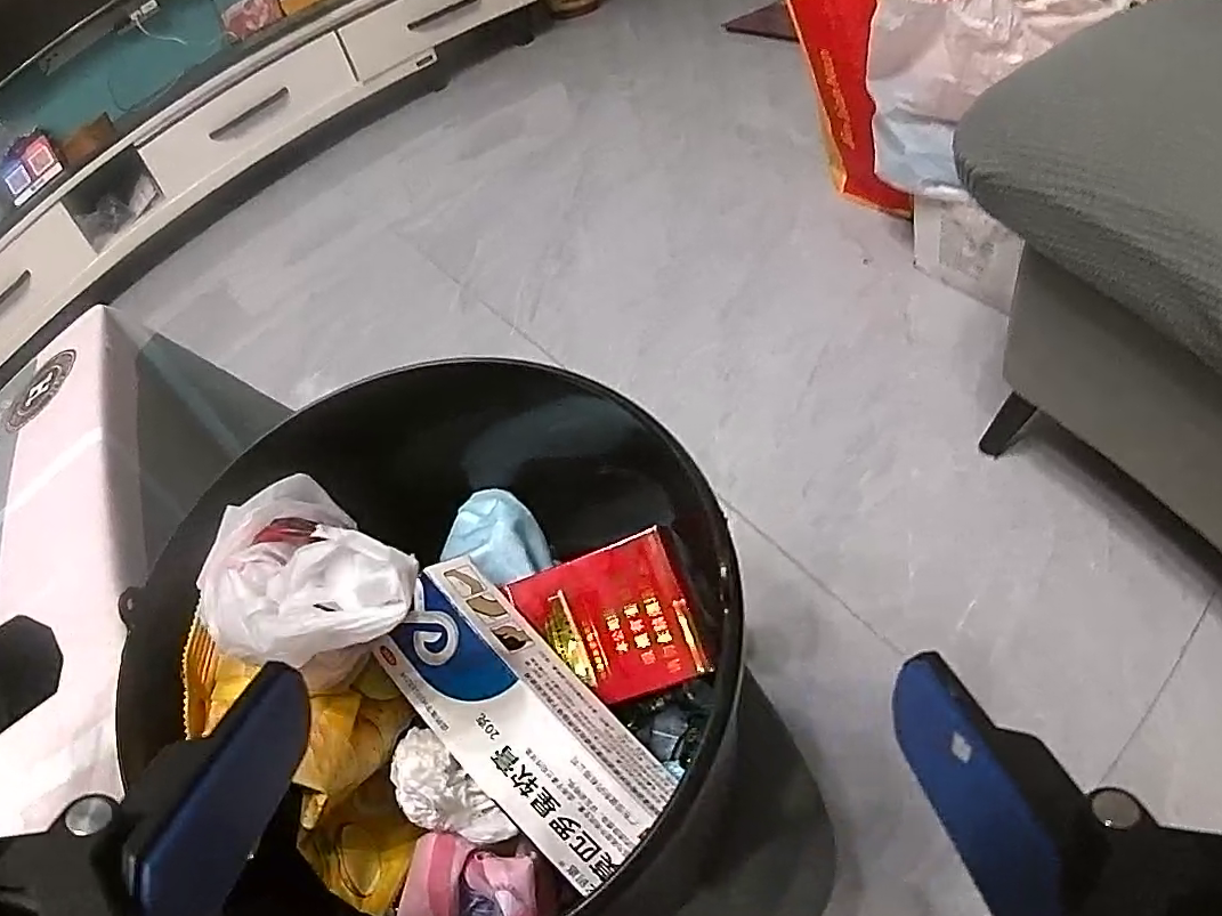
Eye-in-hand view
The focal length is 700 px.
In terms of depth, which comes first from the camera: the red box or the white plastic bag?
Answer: the white plastic bag
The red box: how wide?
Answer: 2.1 inches
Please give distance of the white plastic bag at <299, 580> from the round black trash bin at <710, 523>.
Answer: 4.6 inches
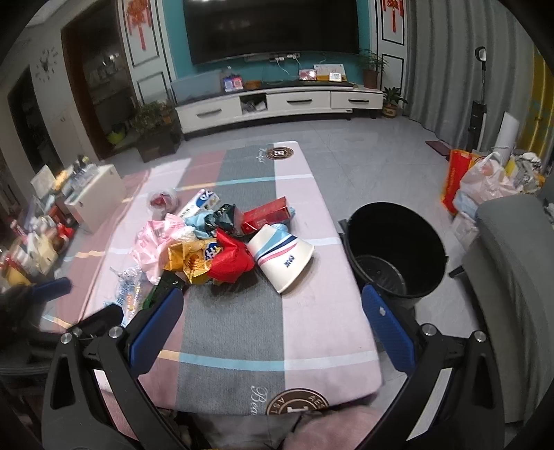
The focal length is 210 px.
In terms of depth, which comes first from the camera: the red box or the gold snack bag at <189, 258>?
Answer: the gold snack bag
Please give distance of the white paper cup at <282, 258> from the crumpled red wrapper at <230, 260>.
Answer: 3.0 inches
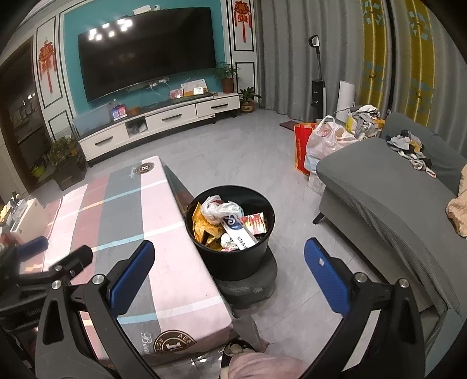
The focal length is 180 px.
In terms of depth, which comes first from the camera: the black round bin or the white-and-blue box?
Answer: the black round bin
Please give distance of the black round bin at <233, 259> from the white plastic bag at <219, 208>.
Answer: 4.8 inches
